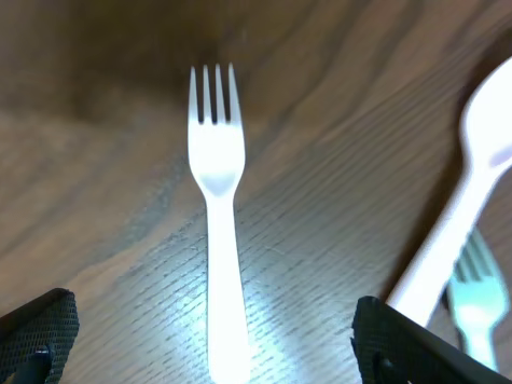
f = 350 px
To bring the tool in line with the white spoon at (511, 108), nudge it right.
Along the tool axis, the white fork at (217, 138) sits beyond the tool tip by 80 millimetres.
You point straight at the white fork at (217, 138) after moving 2 millimetres to the right and 28 millimetres up.
For the fingertips to be even with the white spoon at (511, 108), the arm must advance 81 millimetres.
For the arm to point straight at the white spoon at (511, 108), its up/down shift in the gripper's own frame is 42 millimetres up.
